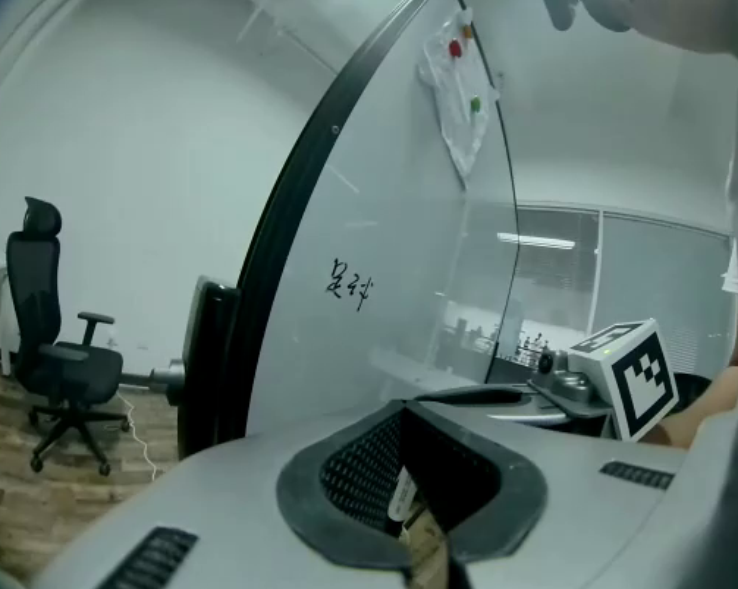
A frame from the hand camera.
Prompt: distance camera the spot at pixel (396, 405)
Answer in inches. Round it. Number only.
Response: 4

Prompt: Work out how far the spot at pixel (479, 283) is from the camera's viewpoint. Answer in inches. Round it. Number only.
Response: 19

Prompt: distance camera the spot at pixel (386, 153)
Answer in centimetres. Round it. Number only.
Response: 17

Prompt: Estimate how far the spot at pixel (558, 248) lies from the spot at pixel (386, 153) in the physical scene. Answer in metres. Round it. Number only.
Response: 1.94

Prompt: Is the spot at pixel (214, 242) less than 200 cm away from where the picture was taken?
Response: yes

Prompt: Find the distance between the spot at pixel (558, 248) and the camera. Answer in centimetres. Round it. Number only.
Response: 138

